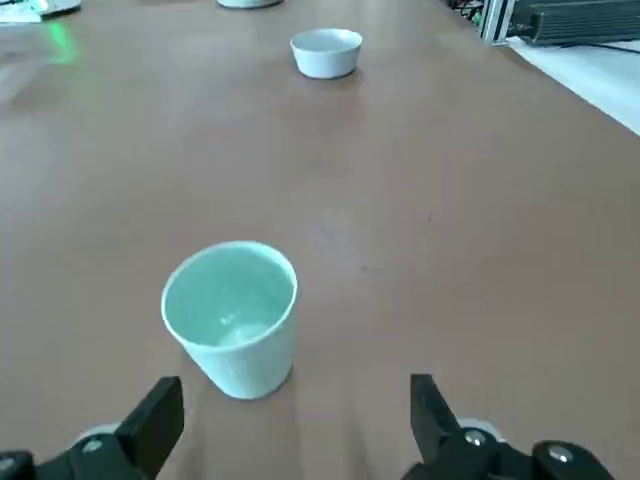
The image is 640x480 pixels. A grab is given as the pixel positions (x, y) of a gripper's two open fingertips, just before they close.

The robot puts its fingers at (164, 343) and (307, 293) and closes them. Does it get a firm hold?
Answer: Yes

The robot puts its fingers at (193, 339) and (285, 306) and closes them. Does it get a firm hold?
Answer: No

